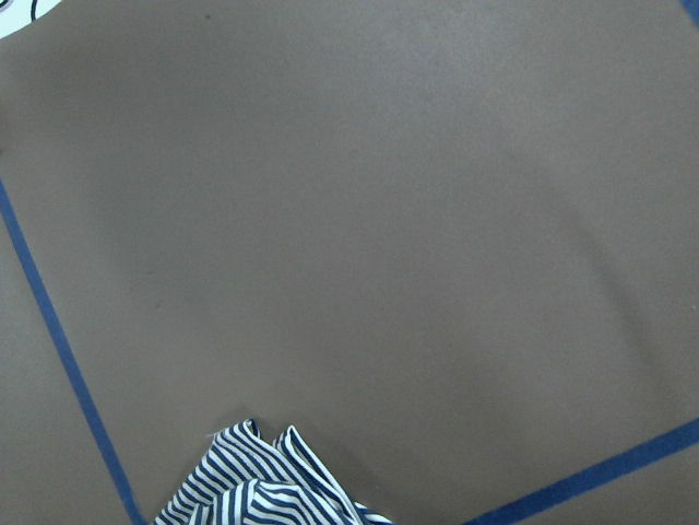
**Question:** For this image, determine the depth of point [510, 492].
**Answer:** Roughly 25.2 centimeters from the viewpoint.

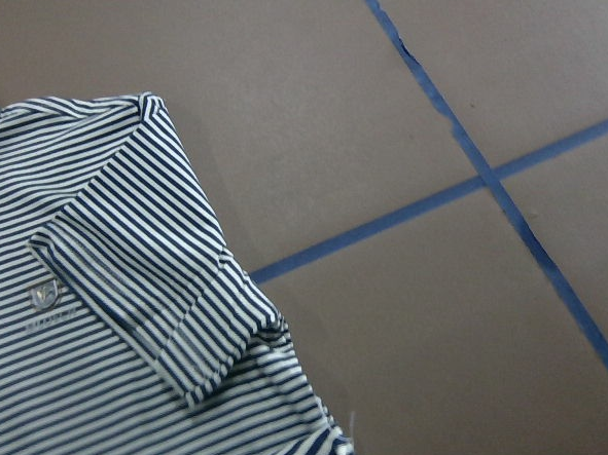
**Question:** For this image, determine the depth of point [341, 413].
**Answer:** Roughly 27.8 centimeters from the viewpoint.

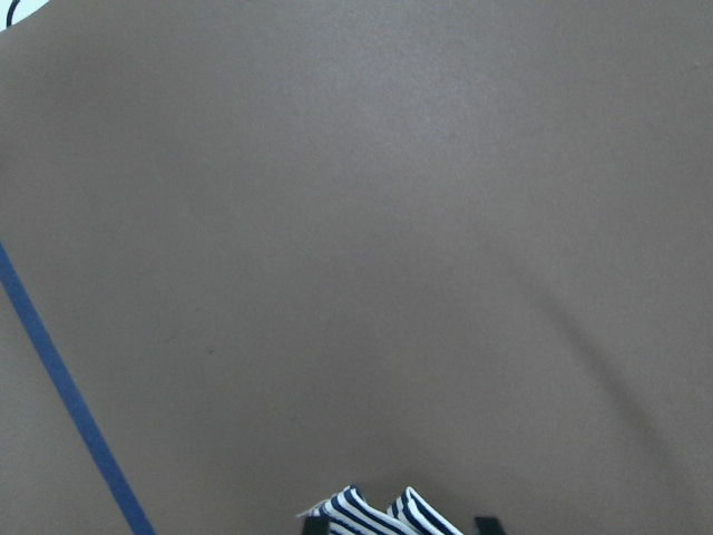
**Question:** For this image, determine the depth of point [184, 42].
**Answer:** Roughly 26.7 centimeters from the viewpoint.

